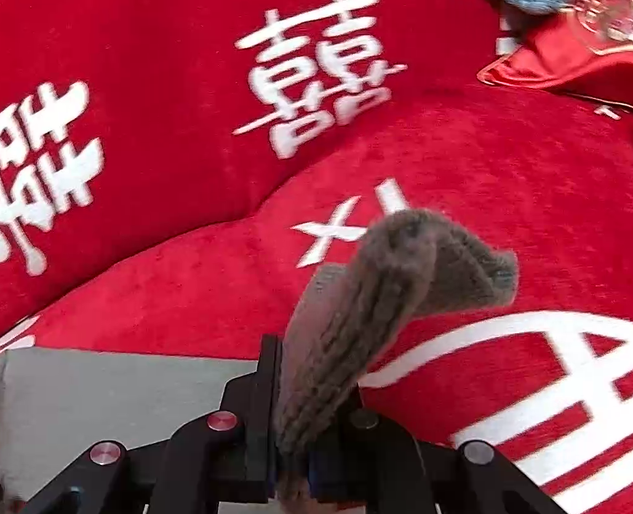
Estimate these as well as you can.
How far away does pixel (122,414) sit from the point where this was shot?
Its depth is about 210 millimetres.

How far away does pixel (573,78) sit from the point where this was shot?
Its depth is about 286 millimetres.

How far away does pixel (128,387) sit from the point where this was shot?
Its depth is about 227 millimetres.

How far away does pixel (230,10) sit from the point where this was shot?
Its depth is about 296 millimetres.

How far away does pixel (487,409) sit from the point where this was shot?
Its depth is about 167 millimetres.

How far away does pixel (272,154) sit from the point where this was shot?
Its depth is about 374 millimetres.

